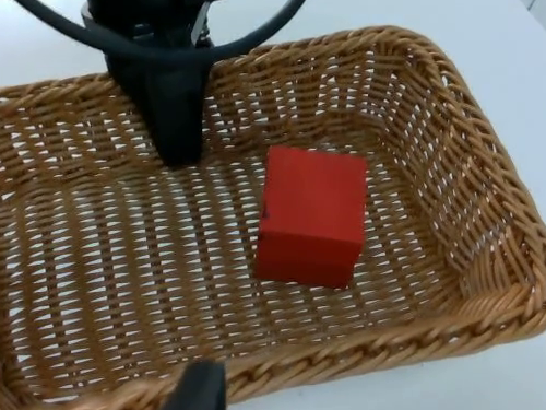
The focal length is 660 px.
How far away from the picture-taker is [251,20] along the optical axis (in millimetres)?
741

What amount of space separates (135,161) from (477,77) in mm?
415

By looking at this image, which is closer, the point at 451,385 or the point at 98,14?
the point at 98,14

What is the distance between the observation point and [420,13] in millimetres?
791

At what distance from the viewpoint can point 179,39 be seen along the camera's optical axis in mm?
332

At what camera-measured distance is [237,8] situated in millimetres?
749

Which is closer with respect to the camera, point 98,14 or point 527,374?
point 98,14

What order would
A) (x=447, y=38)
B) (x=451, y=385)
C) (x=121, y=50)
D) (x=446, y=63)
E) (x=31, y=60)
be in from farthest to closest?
(x=447, y=38) > (x=31, y=60) > (x=451, y=385) > (x=446, y=63) > (x=121, y=50)

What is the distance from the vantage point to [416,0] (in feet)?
2.64

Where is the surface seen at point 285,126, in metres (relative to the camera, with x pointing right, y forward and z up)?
(0.010, 0.547, 0.064)

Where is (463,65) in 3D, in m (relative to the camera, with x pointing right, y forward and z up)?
(0.208, 0.751, 0.153)

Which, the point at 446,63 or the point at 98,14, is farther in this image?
the point at 446,63

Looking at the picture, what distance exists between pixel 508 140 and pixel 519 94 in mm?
72

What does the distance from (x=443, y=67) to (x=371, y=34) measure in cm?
6.0

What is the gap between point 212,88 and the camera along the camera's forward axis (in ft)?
1.63

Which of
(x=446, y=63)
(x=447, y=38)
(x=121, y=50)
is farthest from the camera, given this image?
(x=447, y=38)

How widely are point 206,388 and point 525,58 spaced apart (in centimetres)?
75.8

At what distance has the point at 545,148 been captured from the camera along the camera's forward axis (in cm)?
69.5

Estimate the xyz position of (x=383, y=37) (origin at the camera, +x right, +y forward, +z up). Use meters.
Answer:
(0.082, 0.502, 0.123)

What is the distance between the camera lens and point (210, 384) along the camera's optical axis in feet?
0.34

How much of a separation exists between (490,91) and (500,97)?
0.041 feet

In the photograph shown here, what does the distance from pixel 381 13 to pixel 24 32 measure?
0.39 metres

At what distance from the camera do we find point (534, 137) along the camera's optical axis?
702mm
